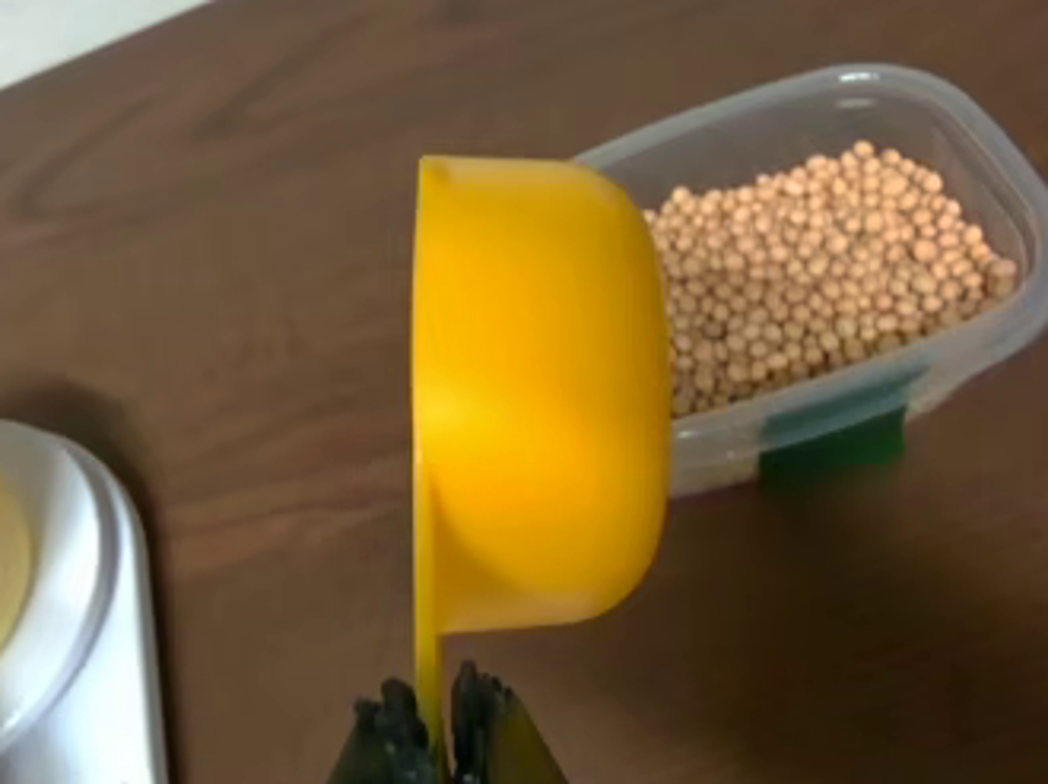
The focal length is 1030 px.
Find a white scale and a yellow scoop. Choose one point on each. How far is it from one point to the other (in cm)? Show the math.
White scale: at (17, 779), depth ≈ 33.5 cm
Yellow scoop: at (538, 379), depth ≈ 9.6 cm
Gap in the image plane ≈ 18.6 cm
Depth gap = 33.5 - 9.6 = 23.9 cm
Distance = √(gap in the image plane² + depth gap²) = √(18.6² + 23.9²) = 30.3 cm
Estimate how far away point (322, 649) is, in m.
0.36
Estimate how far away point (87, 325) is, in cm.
47.1
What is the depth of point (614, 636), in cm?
33.0
